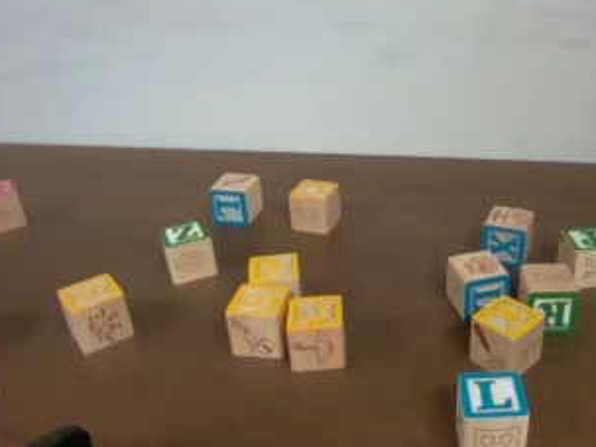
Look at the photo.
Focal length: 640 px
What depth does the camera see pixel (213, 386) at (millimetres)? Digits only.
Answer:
366
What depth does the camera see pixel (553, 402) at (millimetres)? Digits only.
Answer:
321
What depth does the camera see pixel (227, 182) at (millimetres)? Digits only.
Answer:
528
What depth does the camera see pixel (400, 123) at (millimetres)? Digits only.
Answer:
609
